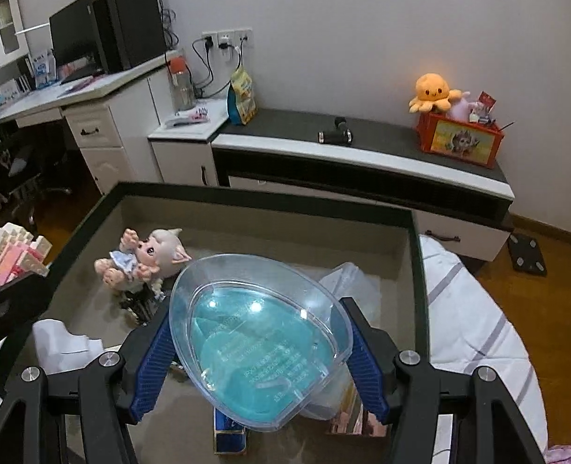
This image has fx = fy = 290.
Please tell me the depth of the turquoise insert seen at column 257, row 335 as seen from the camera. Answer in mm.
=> 94
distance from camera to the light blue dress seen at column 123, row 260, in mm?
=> 203
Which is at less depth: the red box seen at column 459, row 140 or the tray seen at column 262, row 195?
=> tray
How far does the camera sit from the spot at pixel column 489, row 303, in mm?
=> 207
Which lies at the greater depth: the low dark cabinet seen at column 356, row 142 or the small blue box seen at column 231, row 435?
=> low dark cabinet
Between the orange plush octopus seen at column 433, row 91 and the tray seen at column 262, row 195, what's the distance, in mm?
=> 949
